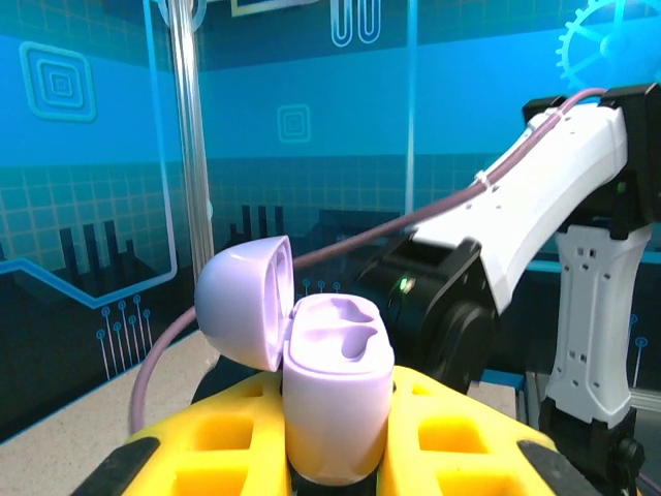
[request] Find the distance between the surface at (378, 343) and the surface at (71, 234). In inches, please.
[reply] 30.9 inches
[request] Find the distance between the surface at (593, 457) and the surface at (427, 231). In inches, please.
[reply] 12.9 inches
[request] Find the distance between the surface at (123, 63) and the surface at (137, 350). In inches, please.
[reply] 22.8 inches
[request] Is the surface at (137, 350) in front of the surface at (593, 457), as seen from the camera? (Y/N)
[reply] N
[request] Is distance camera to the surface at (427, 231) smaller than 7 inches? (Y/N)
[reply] N
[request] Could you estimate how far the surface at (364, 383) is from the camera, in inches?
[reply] 2.5 inches
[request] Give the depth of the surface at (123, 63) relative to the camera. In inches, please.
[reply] 30.3 inches
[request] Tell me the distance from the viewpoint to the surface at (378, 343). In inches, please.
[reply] 2.8 inches
